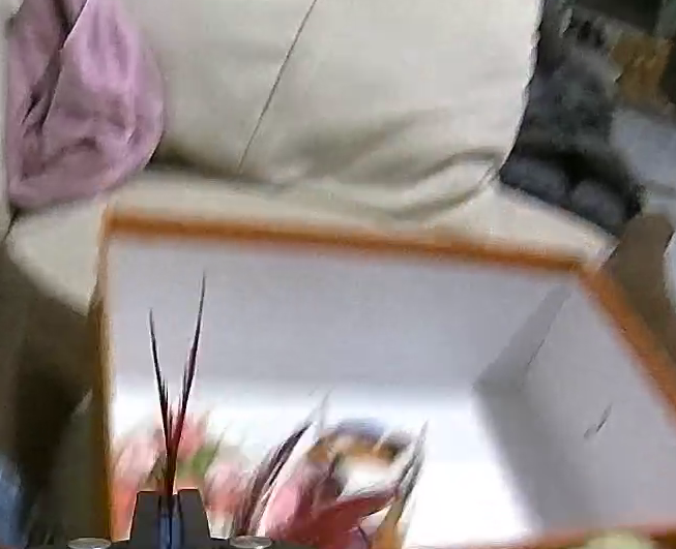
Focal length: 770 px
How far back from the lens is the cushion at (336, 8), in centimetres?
69.2
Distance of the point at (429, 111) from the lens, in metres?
0.684
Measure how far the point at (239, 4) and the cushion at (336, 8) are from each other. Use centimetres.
9.1
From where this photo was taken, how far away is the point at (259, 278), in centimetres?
42.5
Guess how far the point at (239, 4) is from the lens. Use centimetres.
67.0
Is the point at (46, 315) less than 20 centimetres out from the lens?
no
